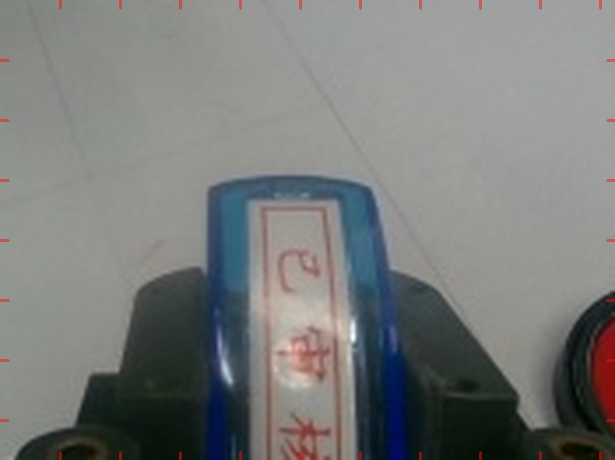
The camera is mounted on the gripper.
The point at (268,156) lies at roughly 27.5 cm from the camera.
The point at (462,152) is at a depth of 27.6 cm.
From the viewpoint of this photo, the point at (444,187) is 26.6 cm away.
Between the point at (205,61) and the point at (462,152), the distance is 10.5 cm.
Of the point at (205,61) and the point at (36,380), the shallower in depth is the point at (36,380).
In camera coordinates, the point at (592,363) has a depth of 21.3 cm.
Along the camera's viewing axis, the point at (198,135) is 28.0 cm out.
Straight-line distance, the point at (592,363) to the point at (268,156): 12.6 cm.
